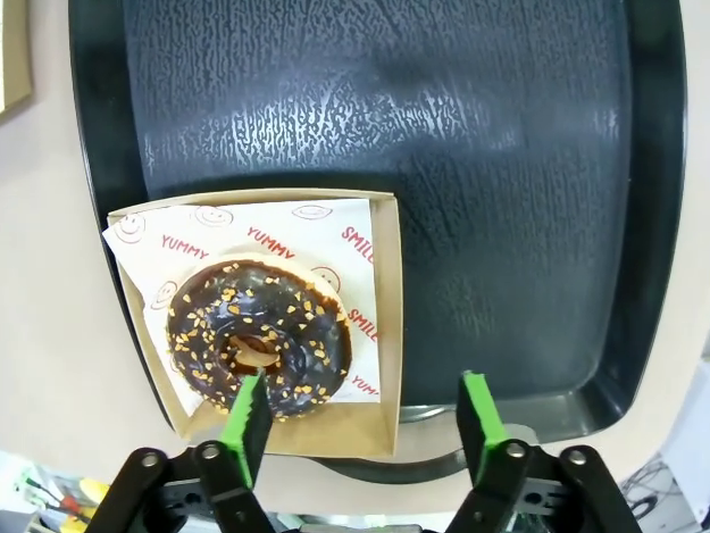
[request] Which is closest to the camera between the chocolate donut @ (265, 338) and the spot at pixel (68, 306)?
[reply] chocolate donut @ (265, 338)
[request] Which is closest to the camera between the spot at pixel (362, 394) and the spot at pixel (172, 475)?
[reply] spot at pixel (172, 475)
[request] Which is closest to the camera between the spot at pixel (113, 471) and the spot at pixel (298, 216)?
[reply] spot at pixel (298, 216)
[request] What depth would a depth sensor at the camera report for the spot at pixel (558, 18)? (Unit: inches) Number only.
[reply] 6.0
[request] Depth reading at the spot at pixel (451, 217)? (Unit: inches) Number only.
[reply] 7.6
